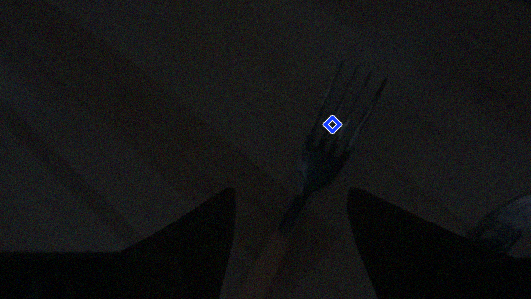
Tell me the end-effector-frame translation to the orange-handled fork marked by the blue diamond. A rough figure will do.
0.02 m to the right, 0.02 m up and 0.04 m forward
